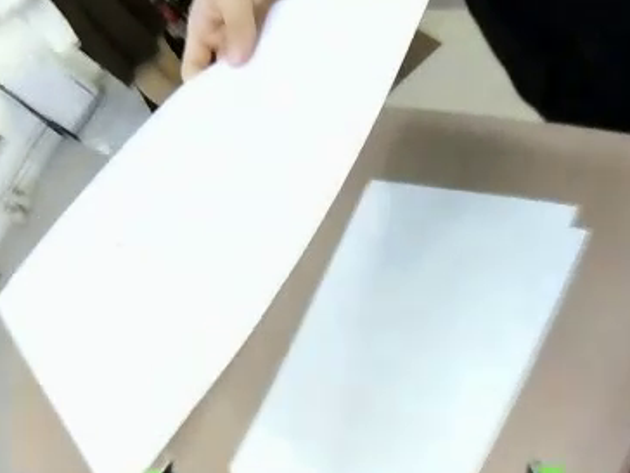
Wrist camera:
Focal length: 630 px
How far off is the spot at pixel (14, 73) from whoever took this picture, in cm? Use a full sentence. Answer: The spot at pixel (14, 73) is at a depth of 370 cm.
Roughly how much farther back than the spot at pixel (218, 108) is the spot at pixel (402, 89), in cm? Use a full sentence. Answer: The range offset of the spot at pixel (402, 89) beyond the spot at pixel (218, 108) is 166 cm.
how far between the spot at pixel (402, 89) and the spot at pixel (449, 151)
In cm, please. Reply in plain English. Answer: Straight-line distance, the spot at pixel (402, 89) to the spot at pixel (449, 151): 160 cm.
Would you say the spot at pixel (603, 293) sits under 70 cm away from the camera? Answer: Yep
